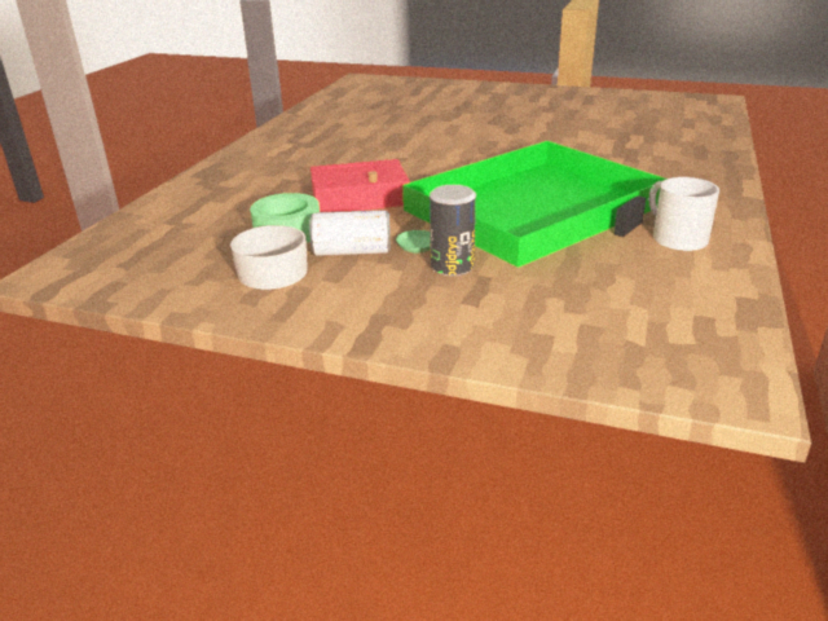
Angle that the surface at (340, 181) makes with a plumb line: 89 deg
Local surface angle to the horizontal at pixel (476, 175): 90 deg
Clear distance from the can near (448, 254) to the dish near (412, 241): 29 millimetres
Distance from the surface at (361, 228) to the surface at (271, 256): 153 millimetres
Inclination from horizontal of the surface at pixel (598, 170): 90 deg
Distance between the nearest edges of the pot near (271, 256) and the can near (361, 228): 11 millimetres
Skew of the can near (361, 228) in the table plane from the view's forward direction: 89 deg
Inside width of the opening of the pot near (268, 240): 105 millimetres
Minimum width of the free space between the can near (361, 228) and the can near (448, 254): 67 millimetres
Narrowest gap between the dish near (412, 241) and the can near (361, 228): 10 millimetres
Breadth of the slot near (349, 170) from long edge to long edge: 51 millimetres
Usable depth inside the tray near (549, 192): 46 millimetres
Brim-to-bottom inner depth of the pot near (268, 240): 51 millimetres
